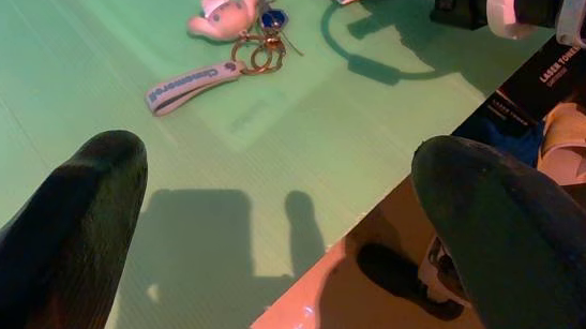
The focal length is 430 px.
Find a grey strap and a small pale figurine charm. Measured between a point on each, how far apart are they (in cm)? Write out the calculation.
Grey strap: pixel (192, 87), depth ≈ 28.1 cm
Small pale figurine charm: pixel (223, 11), depth ≈ 29.7 cm
Offset in the image plane ≈ 5.7 cm
Depth offset = 29.7 − 28.1 = 1.6 cm
Straight-line distance = √(offset in the image plane² + depth offset²) = √(5.7² + 1.6²) = 5.9 cm
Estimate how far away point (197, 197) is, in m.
0.258
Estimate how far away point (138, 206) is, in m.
0.098
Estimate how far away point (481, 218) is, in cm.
7.7
